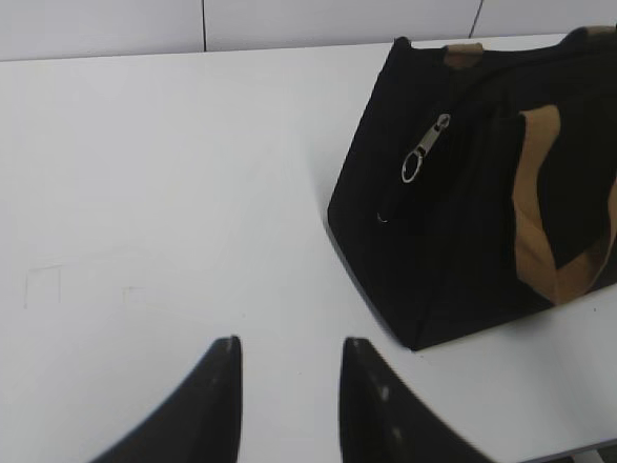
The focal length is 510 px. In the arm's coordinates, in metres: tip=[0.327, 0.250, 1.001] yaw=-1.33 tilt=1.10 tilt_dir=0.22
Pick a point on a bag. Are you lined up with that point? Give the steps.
Bag: at (473, 209)
Spot straight below the gripper: below the picture
Gap right in the picture ~ 0.114 m
Gap up in the picture ~ 0.163 m
Picture right, in the arm's axes = (cos(yaw), sin(yaw)) = (cos(-1.33), sin(-1.33)) = (0.238, -0.971)
Picture up, in the arm's axes = (-sin(yaw), cos(yaw)) = (0.971, 0.238)
Move = gap right * picture right + gap up * picture up = 0.114 * (0.238, -0.971) + 0.163 * (0.971, 0.238) = (0.185, -0.072) m
New position = tip + move = (0.327, 0.250) + (0.185, -0.072) = (0.512, 0.178) m
Length of the move = sqrt(0.185**2 + (-0.072)**2) = 0.199 m
Lined up (within 0.02 m)? 0.199 >= 0.02, so no
